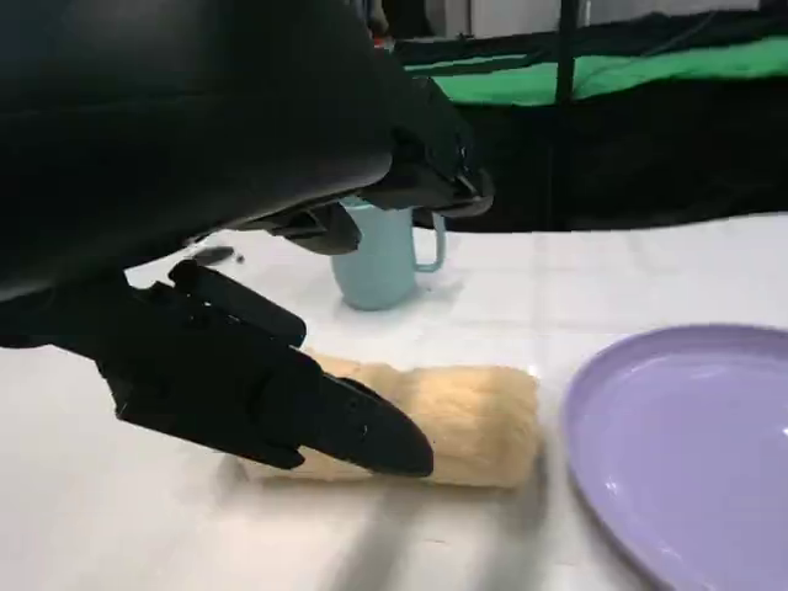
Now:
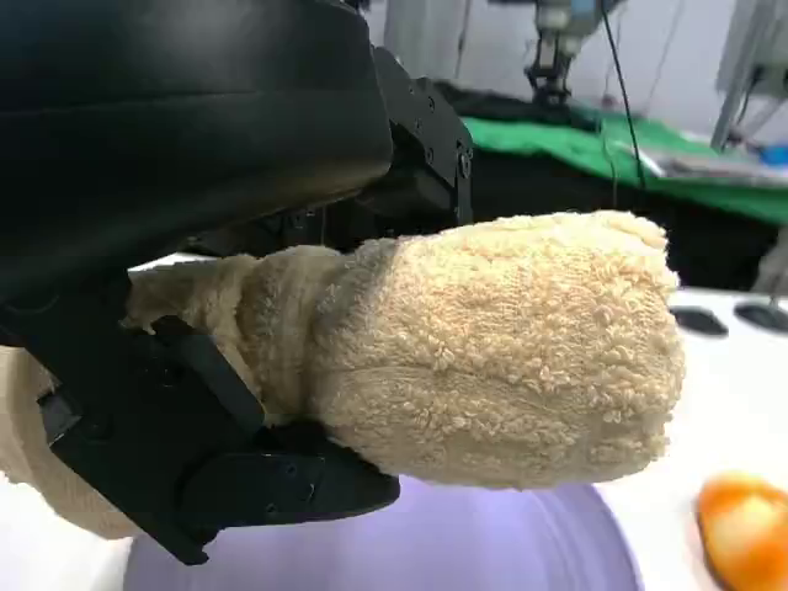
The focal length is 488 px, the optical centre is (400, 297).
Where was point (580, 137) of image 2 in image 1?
out of view
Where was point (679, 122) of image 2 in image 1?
out of view
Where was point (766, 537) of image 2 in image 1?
out of view
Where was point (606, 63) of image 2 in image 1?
out of view
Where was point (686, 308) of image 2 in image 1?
out of view
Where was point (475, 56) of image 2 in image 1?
out of view
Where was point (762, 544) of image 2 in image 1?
out of view
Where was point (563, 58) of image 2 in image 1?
out of view
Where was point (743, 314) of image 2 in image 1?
out of view
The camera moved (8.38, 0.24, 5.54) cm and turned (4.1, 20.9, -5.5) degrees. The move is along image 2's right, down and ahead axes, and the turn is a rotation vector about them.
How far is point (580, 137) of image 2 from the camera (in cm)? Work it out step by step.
In image 1: out of view, so can't triangulate
Estimated depth ≈ 82.5 cm
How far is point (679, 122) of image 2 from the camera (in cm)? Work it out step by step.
In image 1: out of view, so can't triangulate
Estimated depth ≈ 153.9 cm
